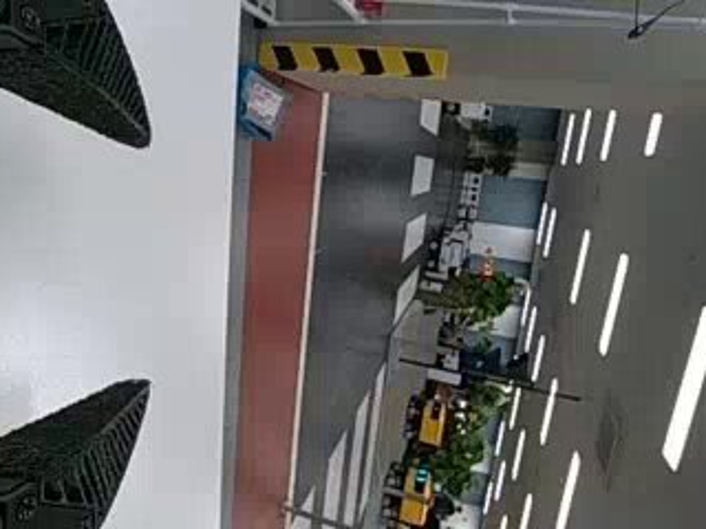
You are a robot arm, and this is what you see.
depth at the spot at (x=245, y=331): 101.1 in.
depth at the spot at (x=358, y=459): 225.8 in.
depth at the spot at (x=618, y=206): 247.6 in.
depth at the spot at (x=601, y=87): 71.2 in.
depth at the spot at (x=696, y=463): 129.8 in.
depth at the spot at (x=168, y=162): 13.8 in.
